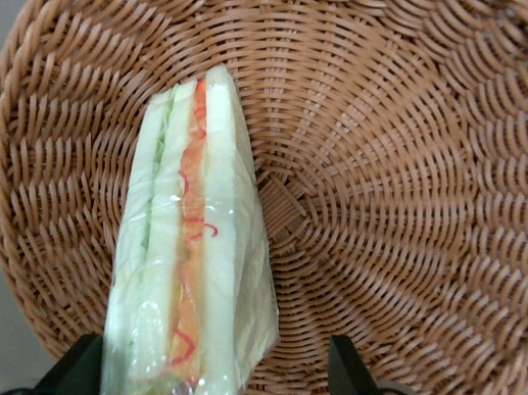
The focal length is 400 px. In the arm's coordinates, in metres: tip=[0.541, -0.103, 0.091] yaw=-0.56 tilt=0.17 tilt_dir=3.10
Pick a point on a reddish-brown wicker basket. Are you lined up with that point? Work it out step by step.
Reddish-brown wicker basket: pixel (405, 90)
Going straight down, the gripper lands at: (219, 342)
Error right in the picture ~ 0.082 m
Error up in the picture ~ 0.102 m
Picture right, in the arm's axes = (cos(yaw), sin(yaw)) = (cos(-0.56), sin(-0.56)) = (0.847, -0.531)
Picture up, in the arm's axes = (-sin(yaw), cos(yaw)) = (0.531, 0.847)
Move = error right * picture right + error up * picture up = 0.082 * (0.847, -0.531) + 0.102 * (0.531, 0.847) = (0.124, 0.043) m
Target = tip + move = (0.541, -0.103) + (0.124, 0.043) = (0.665, -0.060) m
Length of the move = sqrt(0.124**2 + 0.043**2) = 0.131 m
Lined up (within 0.02 m)? 0.131 >= 0.02, so no
